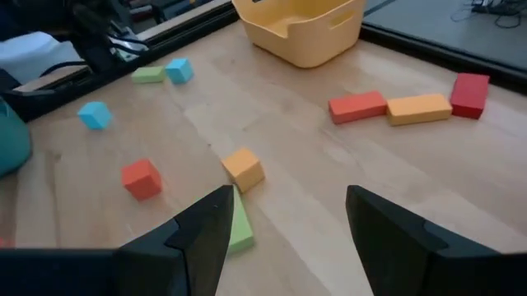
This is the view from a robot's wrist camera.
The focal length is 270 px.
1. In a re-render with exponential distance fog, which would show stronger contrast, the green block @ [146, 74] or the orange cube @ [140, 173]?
the orange cube
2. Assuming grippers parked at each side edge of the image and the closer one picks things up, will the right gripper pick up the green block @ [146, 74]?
no
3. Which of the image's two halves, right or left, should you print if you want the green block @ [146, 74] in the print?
left
